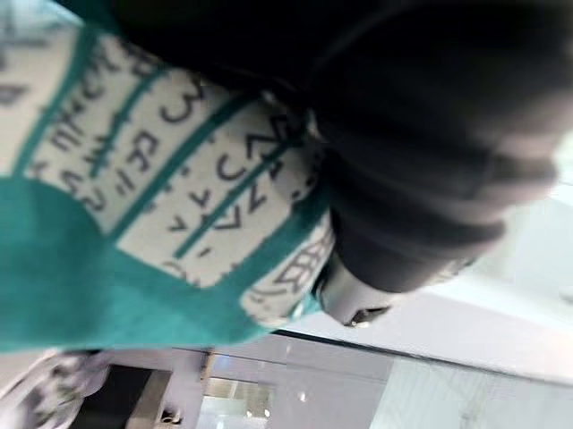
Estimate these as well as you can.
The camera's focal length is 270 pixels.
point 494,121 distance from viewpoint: 0.054 m
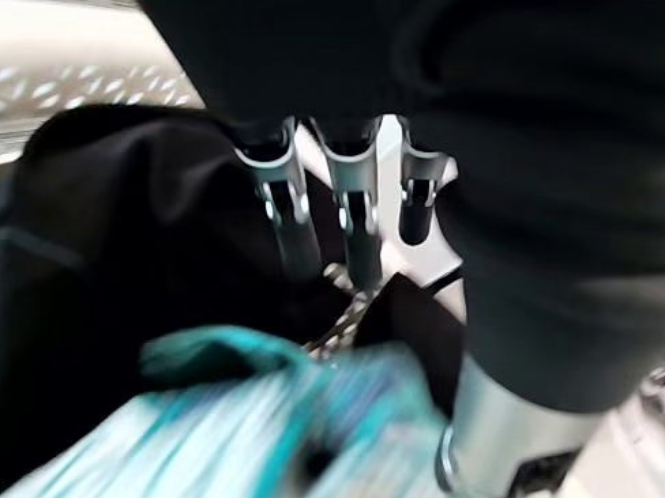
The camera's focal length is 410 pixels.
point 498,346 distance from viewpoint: 0.091 m
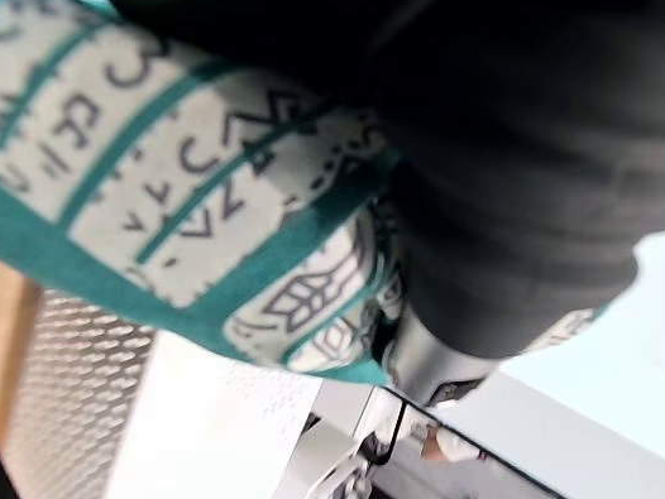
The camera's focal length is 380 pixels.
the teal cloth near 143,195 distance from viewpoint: 0.072 m
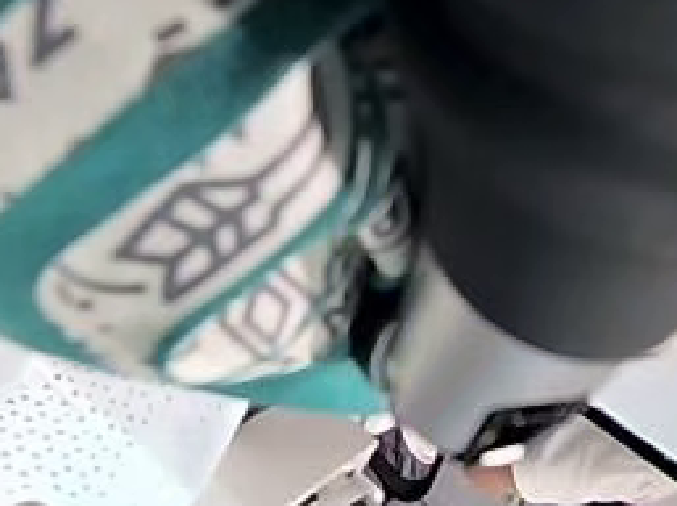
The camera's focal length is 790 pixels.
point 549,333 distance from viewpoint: 0.083 m
